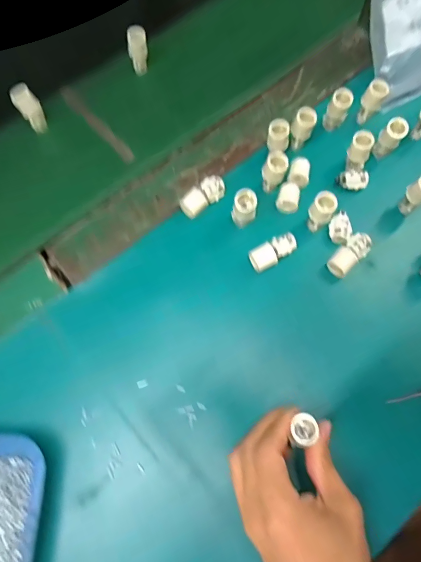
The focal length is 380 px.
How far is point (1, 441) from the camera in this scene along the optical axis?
0.29 meters

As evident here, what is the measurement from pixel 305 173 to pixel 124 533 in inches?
13.32

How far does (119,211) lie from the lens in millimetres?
364

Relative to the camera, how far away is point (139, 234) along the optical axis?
1.172 feet

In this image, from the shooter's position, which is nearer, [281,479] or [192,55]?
[281,479]

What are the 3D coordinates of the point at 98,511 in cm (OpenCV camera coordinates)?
(-8.4, 17.2, 28.4)

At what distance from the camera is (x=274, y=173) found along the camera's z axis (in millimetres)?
341

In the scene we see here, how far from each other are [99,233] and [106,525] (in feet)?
0.79

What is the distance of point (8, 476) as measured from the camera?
28.1 centimetres

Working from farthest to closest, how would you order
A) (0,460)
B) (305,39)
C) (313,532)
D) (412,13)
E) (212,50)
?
1. (212,50)
2. (305,39)
3. (412,13)
4. (0,460)
5. (313,532)

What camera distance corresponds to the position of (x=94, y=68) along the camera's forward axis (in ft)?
2.33

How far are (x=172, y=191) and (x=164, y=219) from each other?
0.03 m

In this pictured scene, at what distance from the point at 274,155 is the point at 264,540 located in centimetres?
28.7

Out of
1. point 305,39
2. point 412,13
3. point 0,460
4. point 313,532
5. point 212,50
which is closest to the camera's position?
point 313,532

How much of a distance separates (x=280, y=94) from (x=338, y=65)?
82 mm

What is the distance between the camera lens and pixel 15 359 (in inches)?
12.27

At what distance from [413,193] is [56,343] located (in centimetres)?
33.5

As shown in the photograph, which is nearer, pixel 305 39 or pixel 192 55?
pixel 305 39

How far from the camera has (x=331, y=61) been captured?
0.43 metres

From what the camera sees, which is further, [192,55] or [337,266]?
[192,55]

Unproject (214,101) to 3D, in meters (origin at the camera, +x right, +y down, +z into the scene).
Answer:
(0.009, -0.344, 0.734)

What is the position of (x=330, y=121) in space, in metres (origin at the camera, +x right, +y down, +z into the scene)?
(0.121, -0.160, 0.383)

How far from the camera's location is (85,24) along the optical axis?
2.165 ft
